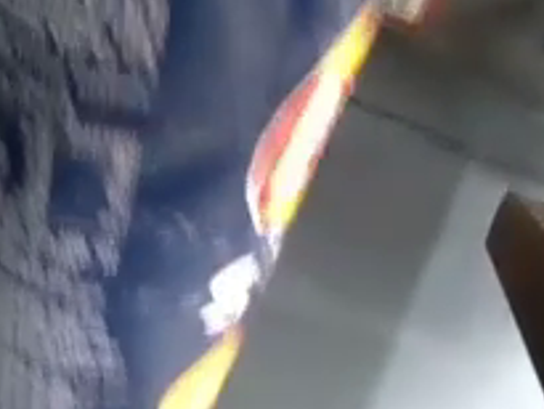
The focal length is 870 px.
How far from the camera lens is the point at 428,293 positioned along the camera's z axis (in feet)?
1.072

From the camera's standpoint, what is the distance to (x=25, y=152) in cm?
11.4

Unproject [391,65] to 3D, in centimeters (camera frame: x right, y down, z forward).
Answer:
(5.0, -6.1, 41.3)

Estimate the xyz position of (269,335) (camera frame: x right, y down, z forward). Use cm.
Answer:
(-0.2, 4.3, 29.3)

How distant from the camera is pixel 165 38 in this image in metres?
0.096

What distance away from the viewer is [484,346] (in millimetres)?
317

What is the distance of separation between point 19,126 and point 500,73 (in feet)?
1.132

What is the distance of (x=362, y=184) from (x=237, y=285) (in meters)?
0.220

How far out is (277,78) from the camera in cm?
10.4

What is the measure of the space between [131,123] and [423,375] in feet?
0.710

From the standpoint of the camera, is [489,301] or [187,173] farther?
[489,301]

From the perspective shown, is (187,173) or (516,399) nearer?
(187,173)

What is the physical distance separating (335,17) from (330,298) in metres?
0.216

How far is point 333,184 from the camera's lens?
351mm

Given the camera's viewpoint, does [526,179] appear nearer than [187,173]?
No

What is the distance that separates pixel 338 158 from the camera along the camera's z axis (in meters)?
0.363

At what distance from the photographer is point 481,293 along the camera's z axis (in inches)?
13.14

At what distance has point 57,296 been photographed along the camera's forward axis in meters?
0.134

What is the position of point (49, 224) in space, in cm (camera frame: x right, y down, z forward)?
(-3.2, 0.3, 12.3)

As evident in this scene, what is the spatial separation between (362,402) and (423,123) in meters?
0.145
